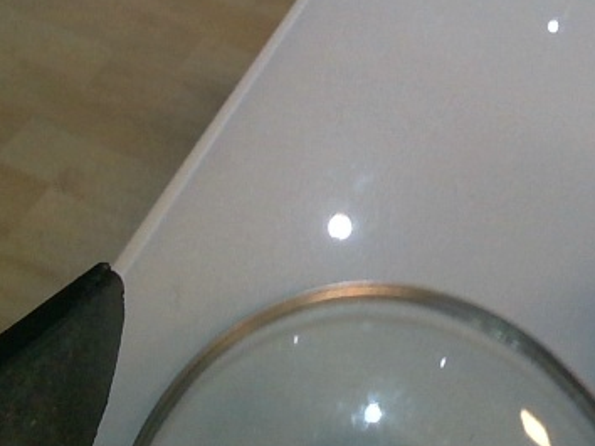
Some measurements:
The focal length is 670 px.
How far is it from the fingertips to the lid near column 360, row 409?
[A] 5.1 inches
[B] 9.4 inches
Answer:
B
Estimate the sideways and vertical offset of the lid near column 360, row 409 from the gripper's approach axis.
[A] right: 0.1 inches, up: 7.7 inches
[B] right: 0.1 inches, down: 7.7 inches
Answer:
B
